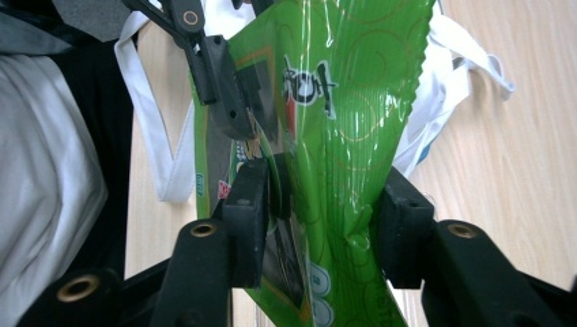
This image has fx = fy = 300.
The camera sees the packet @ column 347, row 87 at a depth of 8 cm.
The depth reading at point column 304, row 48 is 7 cm.
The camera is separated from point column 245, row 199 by 7 cm.
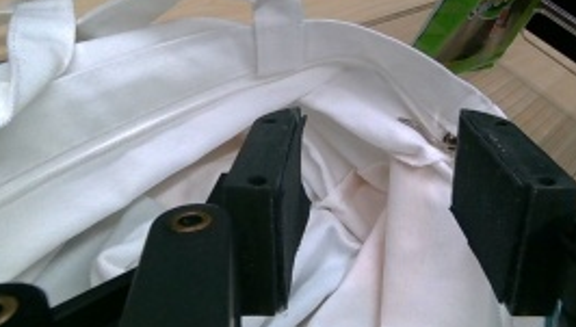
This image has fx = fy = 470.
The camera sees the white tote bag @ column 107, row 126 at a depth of 20 cm.
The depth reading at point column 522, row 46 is 47 cm.
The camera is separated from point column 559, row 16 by 40 cm.
